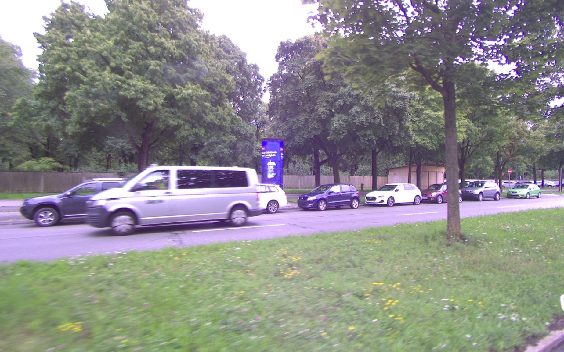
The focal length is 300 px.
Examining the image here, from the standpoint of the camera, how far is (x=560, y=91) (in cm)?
985

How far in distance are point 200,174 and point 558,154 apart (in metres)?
51.4

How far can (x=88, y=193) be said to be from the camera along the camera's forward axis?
1123cm

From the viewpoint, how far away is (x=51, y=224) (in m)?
10.4

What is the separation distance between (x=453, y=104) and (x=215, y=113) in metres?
14.7

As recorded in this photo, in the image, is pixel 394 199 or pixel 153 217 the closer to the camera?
pixel 153 217

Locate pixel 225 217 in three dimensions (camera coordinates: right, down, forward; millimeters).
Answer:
(-1825, 1295, 9820)

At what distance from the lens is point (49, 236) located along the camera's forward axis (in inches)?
310

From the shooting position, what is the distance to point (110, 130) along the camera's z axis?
2132 cm

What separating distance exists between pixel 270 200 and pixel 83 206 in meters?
6.91

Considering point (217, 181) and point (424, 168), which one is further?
point (424, 168)

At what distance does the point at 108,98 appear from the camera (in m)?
15.0

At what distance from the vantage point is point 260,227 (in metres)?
9.11

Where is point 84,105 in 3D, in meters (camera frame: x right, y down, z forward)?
(-9.53, -3.28, 14.56)

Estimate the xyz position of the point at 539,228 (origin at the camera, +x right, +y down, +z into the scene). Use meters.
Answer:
(6.67, 1.31, 7.74)

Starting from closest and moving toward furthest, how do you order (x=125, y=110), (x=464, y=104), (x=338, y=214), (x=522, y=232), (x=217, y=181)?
(x=464, y=104), (x=522, y=232), (x=217, y=181), (x=338, y=214), (x=125, y=110)

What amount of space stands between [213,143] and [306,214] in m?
26.3

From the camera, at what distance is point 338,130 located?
59.8 ft

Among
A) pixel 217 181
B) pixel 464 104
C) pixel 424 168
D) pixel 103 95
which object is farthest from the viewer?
pixel 424 168

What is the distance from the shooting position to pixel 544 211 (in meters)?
11.1

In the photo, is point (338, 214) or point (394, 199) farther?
point (394, 199)

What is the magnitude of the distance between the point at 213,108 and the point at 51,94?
8985 mm

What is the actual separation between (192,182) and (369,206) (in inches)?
433
